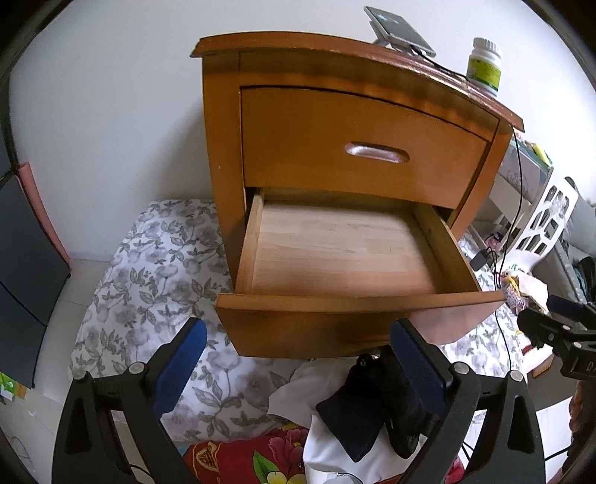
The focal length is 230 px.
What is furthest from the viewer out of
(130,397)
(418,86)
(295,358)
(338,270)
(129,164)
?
(129,164)

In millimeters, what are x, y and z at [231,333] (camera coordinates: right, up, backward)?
(-72, -87, -236)

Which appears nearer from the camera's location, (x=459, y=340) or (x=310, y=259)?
(x=310, y=259)

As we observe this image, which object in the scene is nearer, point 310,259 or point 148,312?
point 310,259

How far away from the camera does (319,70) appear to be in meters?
0.195

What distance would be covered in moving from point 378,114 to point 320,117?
7.5 cm

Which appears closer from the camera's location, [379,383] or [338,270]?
[379,383]

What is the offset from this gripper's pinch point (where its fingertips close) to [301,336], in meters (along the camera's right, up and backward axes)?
(0.005, -0.054, -0.109)

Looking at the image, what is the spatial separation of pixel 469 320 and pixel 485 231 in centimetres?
88.4

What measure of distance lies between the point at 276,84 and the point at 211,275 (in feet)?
1.460

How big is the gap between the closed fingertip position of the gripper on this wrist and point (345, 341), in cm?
15.5

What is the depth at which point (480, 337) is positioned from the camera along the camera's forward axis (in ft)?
1.454

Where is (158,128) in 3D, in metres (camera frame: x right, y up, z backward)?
(-0.438, 0.402, -0.544)

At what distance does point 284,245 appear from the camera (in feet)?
1.250

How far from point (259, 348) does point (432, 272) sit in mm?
323

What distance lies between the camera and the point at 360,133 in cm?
25.8

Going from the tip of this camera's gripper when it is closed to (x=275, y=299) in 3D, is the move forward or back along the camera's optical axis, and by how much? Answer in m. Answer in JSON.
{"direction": "forward", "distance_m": 0.074}

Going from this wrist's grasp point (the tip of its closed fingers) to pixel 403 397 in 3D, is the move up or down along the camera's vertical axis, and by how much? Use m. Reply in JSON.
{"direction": "down", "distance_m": 0.118}

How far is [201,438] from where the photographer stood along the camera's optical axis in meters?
0.286

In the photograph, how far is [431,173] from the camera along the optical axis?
0.968ft

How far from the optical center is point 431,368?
0.069m

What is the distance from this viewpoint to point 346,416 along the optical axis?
20.9 cm

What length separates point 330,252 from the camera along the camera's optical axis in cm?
38.0

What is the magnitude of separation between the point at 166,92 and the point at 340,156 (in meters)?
0.587

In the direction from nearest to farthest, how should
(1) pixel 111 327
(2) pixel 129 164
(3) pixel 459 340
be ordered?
(1) pixel 111 327
(3) pixel 459 340
(2) pixel 129 164

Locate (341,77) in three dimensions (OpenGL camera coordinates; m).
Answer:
(0.050, 0.204, -0.201)

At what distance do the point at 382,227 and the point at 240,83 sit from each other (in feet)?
1.192
